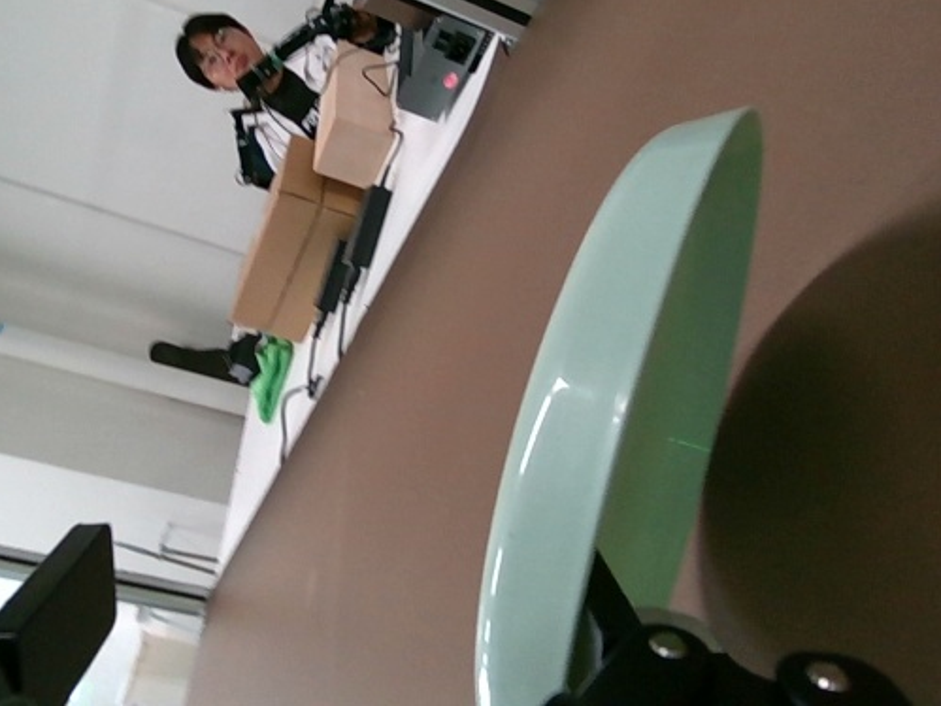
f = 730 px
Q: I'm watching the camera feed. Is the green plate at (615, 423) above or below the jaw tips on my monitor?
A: above
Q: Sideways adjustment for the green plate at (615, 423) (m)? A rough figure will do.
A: right by 0.06
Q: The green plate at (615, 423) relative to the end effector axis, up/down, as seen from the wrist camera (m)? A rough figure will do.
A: up by 0.03
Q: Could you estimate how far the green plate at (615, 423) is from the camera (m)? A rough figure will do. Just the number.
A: 0.14
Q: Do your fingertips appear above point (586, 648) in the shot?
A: yes
